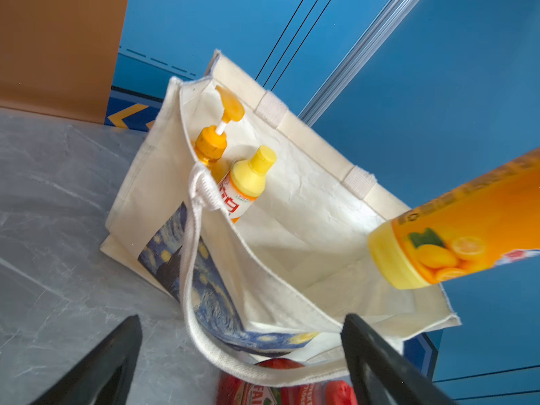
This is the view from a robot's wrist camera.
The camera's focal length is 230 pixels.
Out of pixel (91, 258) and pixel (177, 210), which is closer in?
Pixel (177, 210).

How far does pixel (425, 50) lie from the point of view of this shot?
24.4 inches.

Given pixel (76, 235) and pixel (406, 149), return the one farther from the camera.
Pixel (406, 149).

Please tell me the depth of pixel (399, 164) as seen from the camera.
26.1 inches.

